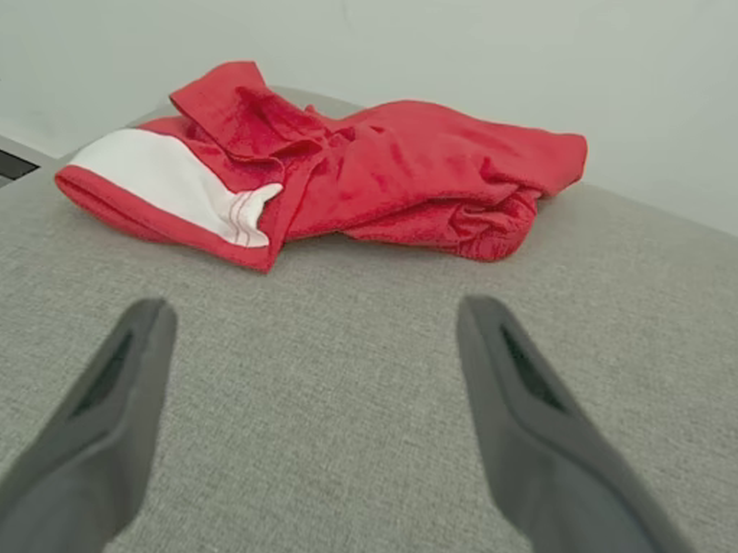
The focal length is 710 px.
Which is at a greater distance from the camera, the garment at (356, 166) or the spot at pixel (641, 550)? the garment at (356, 166)
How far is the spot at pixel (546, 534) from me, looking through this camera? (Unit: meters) 0.078 meters
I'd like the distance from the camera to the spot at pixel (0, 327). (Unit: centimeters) 26.9 centimeters
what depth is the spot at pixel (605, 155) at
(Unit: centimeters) 72.4 centimeters
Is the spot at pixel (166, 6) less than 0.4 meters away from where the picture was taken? no
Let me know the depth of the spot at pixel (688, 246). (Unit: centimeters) 45.3 centimeters
